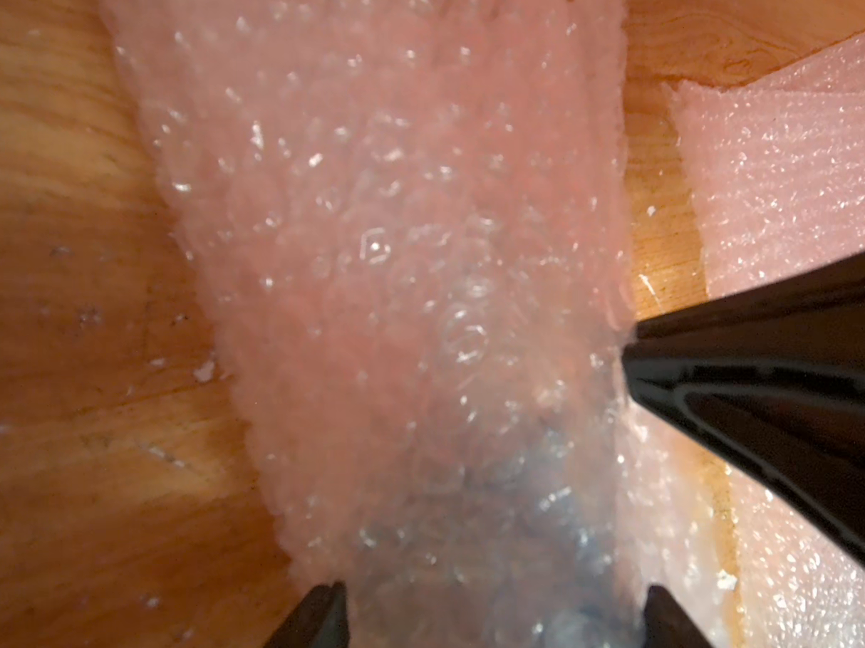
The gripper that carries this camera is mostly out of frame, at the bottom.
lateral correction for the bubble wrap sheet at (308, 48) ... 3.7 cm to the left.
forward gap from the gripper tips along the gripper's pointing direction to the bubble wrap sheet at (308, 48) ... 4.9 cm.
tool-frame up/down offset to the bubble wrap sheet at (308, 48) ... 9.4 cm up.
